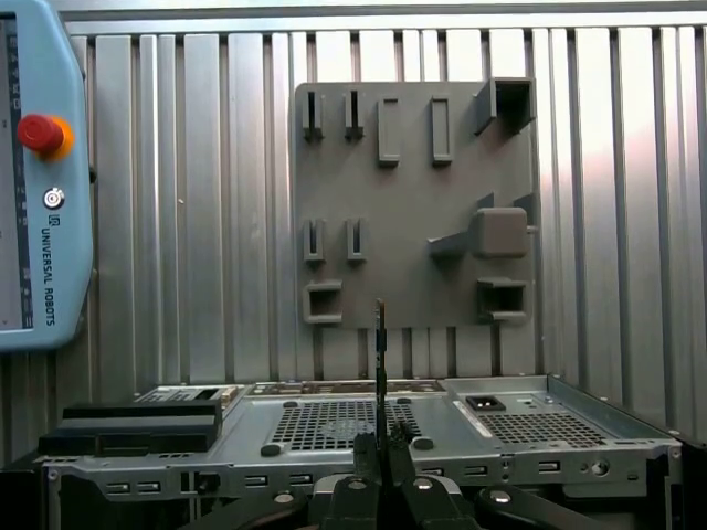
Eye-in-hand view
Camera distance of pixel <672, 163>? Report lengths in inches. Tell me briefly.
The range from the camera to pixel <672, 163> is 15.6 inches.
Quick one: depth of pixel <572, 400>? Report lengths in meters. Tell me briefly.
Along the camera's viewing axis, pixel <572, 400> is 0.336 meters out.
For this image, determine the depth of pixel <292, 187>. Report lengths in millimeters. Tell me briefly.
The distance between the lens and pixel <292, 187> is 389 millimeters.
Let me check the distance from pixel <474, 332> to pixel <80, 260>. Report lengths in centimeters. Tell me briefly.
Pixel <474, 332> and pixel <80, 260> are 33.8 centimeters apart.
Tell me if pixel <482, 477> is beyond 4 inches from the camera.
Yep
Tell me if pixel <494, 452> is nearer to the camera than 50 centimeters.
Yep
